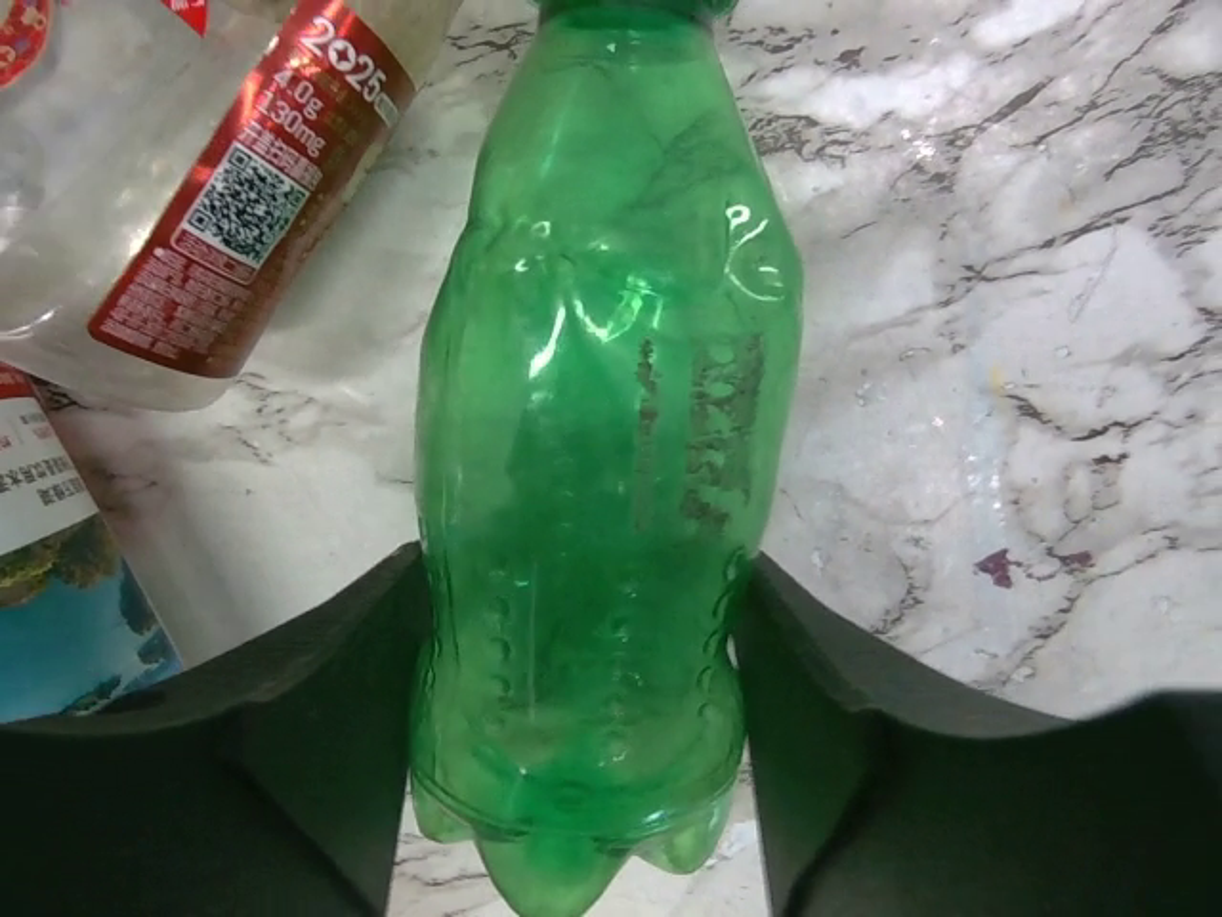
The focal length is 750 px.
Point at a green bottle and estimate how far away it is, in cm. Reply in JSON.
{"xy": [608, 363], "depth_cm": 10.3}
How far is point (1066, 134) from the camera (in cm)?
14.1
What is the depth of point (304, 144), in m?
0.102
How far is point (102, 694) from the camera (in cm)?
12.9
